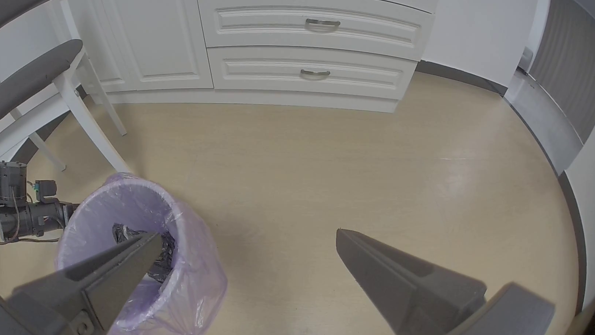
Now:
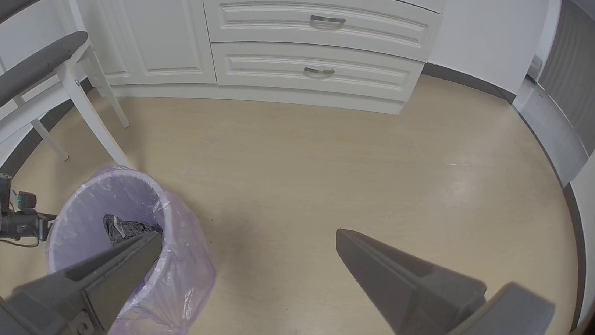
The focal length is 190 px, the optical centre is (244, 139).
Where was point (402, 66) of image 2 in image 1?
[396, 65]
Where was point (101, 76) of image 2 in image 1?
[97, 83]
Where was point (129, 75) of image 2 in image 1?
[124, 81]
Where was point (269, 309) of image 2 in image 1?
[278, 309]
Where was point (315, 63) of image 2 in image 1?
[311, 65]
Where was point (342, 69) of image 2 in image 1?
[337, 70]
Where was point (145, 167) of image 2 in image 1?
[145, 174]
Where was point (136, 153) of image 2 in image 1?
[136, 160]
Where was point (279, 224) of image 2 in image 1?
[283, 225]
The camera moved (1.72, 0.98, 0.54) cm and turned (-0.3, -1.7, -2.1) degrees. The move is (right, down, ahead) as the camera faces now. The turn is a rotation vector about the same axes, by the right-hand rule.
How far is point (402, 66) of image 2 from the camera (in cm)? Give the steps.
Match in image 1: (396, 65)
Lens distortion: too large to triangulate
Estimated depth ≈ 53.1 cm
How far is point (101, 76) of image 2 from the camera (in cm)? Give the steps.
Match in image 1: (97, 83)
Lens distortion: too large to triangulate
Estimated depth ≈ 57.5 cm
